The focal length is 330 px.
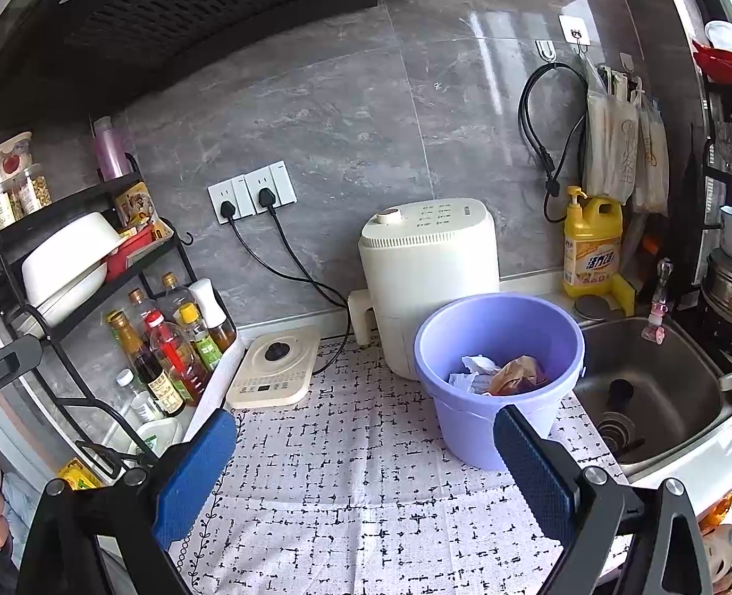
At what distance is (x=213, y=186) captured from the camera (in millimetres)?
591

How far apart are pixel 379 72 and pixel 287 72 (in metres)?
0.169

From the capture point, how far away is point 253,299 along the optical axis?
0.721 metres

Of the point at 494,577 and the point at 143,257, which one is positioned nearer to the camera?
the point at 494,577

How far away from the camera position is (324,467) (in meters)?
0.425

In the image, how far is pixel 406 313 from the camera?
463 mm

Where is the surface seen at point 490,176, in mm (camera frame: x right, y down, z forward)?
(243, -239, 576)

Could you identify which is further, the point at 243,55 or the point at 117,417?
the point at 243,55

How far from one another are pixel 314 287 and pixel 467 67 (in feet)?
1.793

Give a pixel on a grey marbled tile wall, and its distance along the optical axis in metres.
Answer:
(343, 126), 0.544 metres

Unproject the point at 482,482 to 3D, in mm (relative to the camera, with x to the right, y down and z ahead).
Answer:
(148, 230, 345)

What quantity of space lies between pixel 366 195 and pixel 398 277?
0.792 feet

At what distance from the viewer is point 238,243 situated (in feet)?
2.153

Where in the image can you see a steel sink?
(651, 376)

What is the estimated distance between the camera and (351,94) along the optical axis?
514 millimetres

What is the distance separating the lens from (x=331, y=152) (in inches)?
22.36

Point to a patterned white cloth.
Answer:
(364, 488)

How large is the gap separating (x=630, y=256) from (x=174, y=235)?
3.358 feet

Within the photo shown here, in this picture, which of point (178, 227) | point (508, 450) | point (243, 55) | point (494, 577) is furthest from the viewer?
point (178, 227)

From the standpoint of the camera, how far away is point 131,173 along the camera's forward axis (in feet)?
1.706

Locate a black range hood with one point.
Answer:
[194,9]
